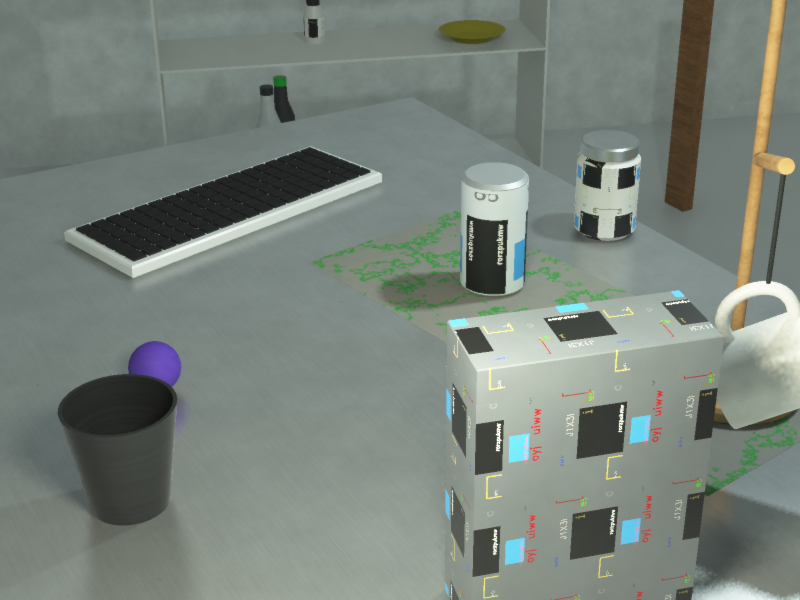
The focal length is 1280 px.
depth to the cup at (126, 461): 93cm.
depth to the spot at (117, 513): 96cm.
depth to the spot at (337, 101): 393cm.
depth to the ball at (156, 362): 111cm.
